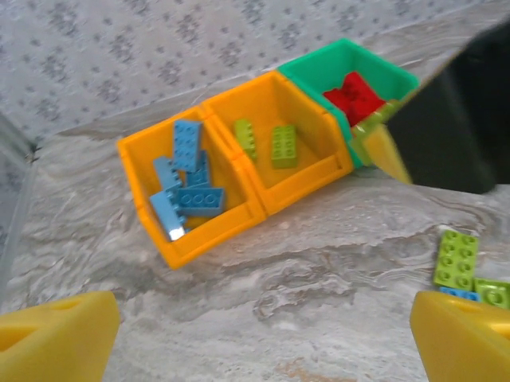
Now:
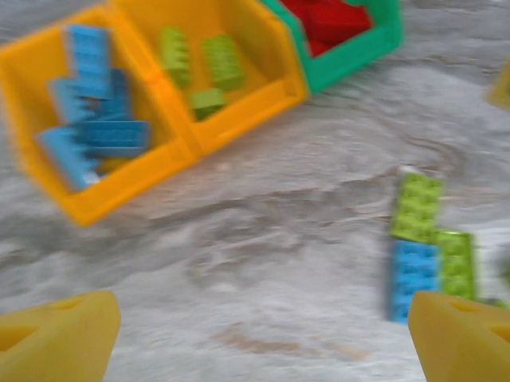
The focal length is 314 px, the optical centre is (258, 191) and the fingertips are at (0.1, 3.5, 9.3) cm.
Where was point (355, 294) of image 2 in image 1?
[404, 336]
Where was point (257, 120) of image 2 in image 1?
[313, 187]
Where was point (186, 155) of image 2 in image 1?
[255, 215]
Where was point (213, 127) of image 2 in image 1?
[277, 193]
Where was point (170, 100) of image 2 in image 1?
[247, 171]
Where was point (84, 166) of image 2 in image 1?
[178, 221]
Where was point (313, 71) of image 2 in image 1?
[356, 149]
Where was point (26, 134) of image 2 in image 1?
[141, 196]
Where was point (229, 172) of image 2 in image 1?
[288, 229]
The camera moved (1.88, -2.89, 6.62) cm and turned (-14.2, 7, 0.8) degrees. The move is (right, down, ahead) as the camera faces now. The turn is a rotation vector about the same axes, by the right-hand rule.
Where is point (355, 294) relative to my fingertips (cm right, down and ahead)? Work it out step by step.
Same point in image 1: (404, 336)
Lens distortion: small
With the camera's turn undone = (404, 336) rotated by (14.2, -7, -0.8) degrees = (352, 244)
Shift in y = 244 - 294 = -50 px
Pixels from centre = 244 - 191 = 53 px
Depth = (focal length * move down - pixels from centre * move ahead) / shift = (314 * (-2.89) - 53 * 6.62) / (-50) = (-907.46 - 350.86) / (-50) = -1258.32 / (-50) = 25.2 cm
Right of the camera = (x - centre x) * depth / focal length = (355 - 258) * 25.2 / 314 = 7.8 cm
Down from the camera = (y - centre y) * depth / focal length = (294 - 191) * 25.2 / 314 = 8.3 cm
From the fingertips = (right, down, depth) - fingertips = (7.8, 8.3, 25.2) - (0.1, 3.5, 9.3) = (7.7, 4.8, 15.9) cm
If I closed now, would that point be between the fingertips? no
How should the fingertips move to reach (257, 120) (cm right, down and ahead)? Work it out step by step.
Same point in image 1: (313, 187)
Lens distortion: small, but the shift is too small to rely on once the turn is undone
Depth by eye: about 29.3 cm
Right of the camera = (x - centre x) * depth / focal length = (257 - 258) * 29.3 / 314 = -0.1 cm
Down from the camera = (y - centre y) * depth / focal length = (120 - 191) * 29.3 / 314 = -6.6 cm
From the fingertips = (right, down, depth) - fingertips = (-0.1, -6.6, 29.3) - (0.1, 3.5, 9.3) = (-0.2, -10.1, 20.0) cm
If I closed now, would that point be between the fingertips? no
